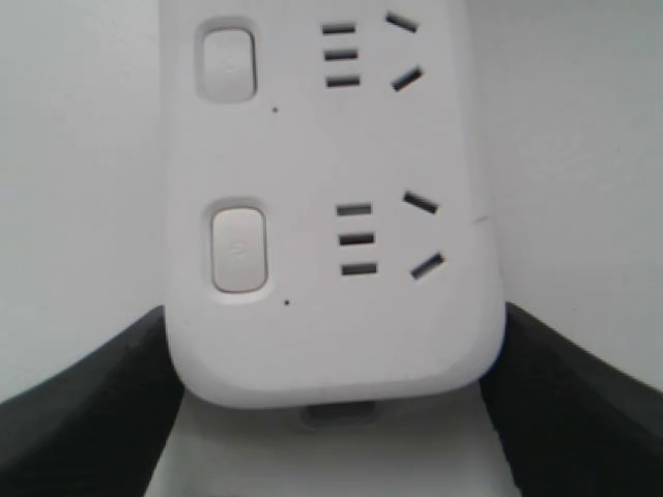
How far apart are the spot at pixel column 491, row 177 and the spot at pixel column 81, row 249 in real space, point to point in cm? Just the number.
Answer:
11.5
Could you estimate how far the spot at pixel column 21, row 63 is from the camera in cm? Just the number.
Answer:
14.7
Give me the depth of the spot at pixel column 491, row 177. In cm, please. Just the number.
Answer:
14.6
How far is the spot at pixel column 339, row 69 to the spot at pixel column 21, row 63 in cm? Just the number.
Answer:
10.0
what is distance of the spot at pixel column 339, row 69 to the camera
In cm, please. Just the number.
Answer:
10.6
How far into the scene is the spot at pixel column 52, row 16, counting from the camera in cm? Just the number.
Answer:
15.0
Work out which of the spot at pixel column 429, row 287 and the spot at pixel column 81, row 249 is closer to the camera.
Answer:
spot at pixel column 429, row 287
